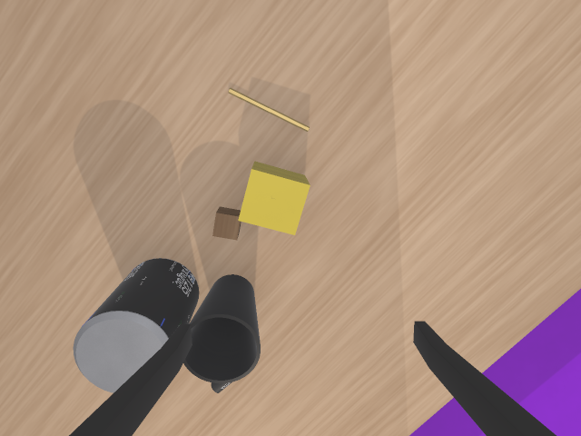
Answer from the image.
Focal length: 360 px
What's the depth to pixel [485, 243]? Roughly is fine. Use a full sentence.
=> From where the picture was taken, pixel [485, 243] is about 0.38 meters away.
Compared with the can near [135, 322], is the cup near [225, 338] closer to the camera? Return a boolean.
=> False
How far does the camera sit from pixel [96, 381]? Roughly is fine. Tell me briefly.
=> The picture puts pixel [96, 381] at a depth of 0.28 meters.
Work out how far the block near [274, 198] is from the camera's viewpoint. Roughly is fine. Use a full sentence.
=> From where the picture was taken, the block near [274, 198] is about 0.30 meters away.
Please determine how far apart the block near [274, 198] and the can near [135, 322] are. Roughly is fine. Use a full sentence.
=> The segment joining the block near [274, 198] and the can near [135, 322] has a length of 0.14 meters.
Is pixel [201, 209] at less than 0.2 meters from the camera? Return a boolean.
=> False
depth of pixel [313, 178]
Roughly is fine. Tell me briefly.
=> Pixel [313, 178] sits 0.35 meters from the camera.
